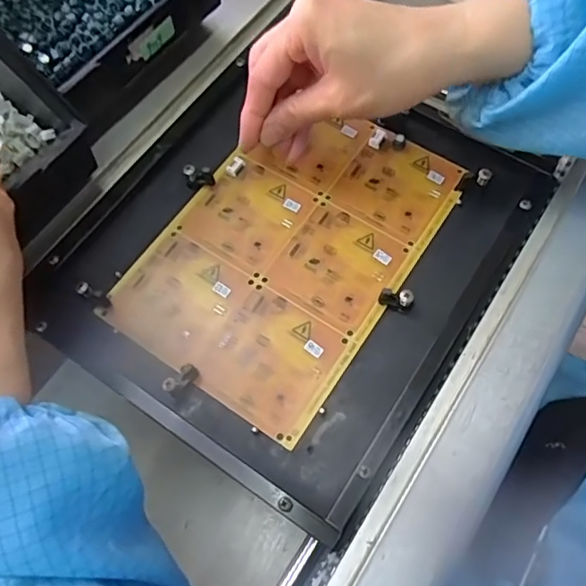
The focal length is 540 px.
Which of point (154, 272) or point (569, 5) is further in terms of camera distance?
point (154, 272)

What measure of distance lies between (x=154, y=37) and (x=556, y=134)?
0.254m

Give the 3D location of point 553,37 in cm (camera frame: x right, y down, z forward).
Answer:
(12.2, -12.0, 25.4)

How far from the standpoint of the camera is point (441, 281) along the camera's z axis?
0.328 metres

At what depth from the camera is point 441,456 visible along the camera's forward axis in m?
0.277

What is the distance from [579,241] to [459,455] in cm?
15.4

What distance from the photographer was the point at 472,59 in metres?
0.269

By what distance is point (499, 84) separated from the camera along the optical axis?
0.951ft

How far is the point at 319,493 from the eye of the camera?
0.913ft

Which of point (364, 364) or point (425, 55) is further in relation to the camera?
point (364, 364)

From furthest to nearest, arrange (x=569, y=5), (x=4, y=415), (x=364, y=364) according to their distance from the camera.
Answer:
(x=364, y=364)
(x=569, y=5)
(x=4, y=415)

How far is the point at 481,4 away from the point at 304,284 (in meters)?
0.174

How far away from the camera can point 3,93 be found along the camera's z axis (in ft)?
1.062

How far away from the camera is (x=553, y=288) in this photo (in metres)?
0.321

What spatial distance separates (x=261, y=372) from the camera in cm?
30.6

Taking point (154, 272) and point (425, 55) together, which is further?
point (154, 272)

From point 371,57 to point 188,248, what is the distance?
0.502 ft

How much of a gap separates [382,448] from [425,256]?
0.400 feet

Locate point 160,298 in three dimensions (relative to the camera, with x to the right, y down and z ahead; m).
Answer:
(-0.079, 0.003, 0.325)

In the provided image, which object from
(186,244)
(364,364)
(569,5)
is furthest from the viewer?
(186,244)

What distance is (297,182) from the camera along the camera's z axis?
1.173 feet

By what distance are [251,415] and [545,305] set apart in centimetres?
18.2

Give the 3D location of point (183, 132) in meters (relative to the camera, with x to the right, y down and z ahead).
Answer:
(-0.075, -0.110, 0.371)
